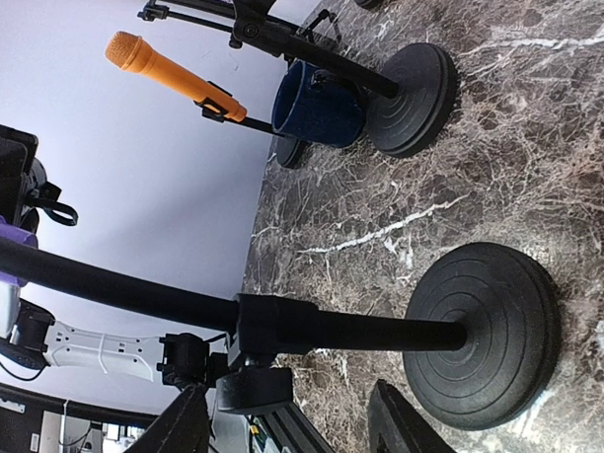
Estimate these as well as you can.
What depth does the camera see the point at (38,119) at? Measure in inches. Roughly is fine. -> 22 inches
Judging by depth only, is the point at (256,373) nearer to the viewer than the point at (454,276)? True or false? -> true
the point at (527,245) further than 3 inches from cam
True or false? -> true
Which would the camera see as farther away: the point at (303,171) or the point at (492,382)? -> the point at (303,171)
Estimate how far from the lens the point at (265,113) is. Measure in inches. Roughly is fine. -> 30 inches
